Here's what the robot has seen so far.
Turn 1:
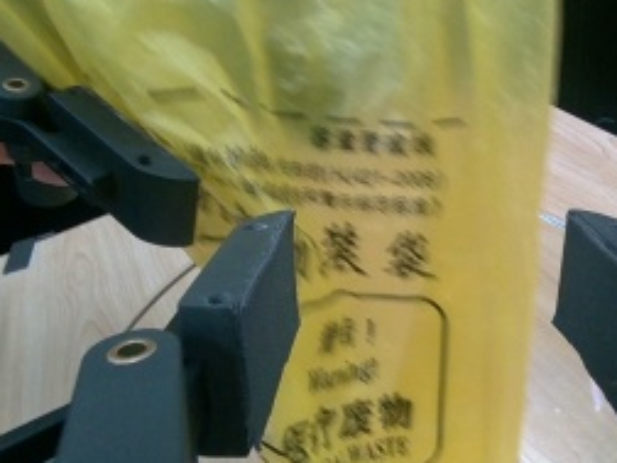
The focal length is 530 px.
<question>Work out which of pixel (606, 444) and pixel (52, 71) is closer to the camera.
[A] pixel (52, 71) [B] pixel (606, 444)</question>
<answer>A</answer>
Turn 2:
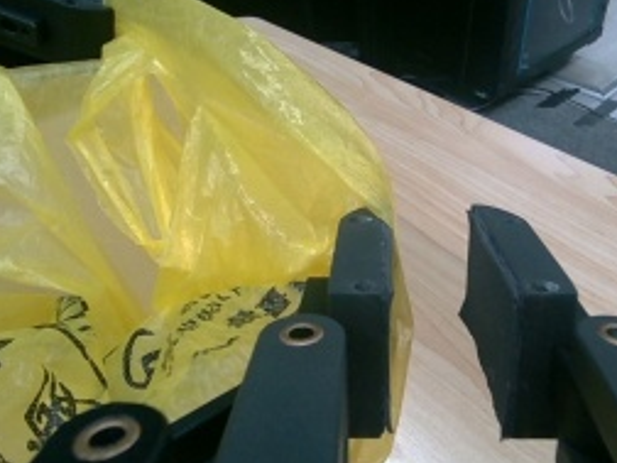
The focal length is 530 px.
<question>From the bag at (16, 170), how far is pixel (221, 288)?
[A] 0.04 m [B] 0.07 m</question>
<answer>B</answer>
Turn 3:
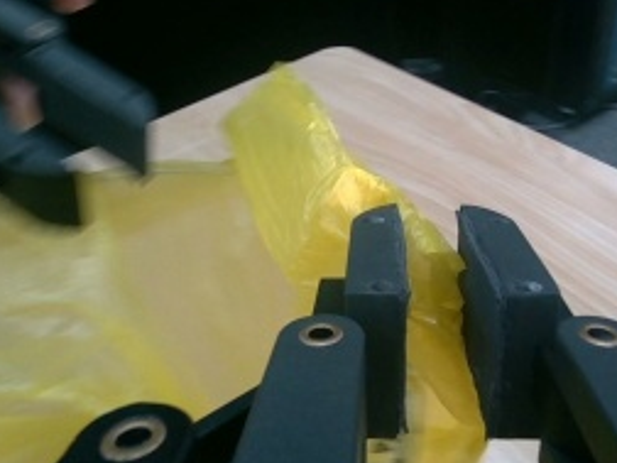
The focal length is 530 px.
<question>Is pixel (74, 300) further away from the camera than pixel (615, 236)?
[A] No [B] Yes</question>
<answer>B</answer>
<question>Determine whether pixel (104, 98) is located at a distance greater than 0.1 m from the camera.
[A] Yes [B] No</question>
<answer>A</answer>
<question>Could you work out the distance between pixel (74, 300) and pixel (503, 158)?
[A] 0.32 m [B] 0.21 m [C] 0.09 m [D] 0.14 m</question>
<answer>A</answer>
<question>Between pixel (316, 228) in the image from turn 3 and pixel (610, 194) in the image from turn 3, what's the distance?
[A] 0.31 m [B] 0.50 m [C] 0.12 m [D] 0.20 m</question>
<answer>A</answer>
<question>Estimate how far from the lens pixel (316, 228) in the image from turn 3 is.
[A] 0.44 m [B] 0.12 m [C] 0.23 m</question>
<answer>B</answer>
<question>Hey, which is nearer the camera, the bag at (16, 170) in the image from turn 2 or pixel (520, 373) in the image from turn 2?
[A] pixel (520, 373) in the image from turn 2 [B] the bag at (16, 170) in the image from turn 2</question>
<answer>A</answer>
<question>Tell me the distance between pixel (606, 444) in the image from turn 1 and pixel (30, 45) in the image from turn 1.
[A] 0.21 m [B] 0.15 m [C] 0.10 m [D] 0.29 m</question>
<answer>D</answer>
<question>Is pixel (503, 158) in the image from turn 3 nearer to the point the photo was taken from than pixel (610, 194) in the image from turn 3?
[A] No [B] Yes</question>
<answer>A</answer>
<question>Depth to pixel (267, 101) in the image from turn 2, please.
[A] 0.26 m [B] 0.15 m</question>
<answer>B</answer>
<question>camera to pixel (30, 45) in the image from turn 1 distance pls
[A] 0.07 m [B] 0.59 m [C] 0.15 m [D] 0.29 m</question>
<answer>C</answer>
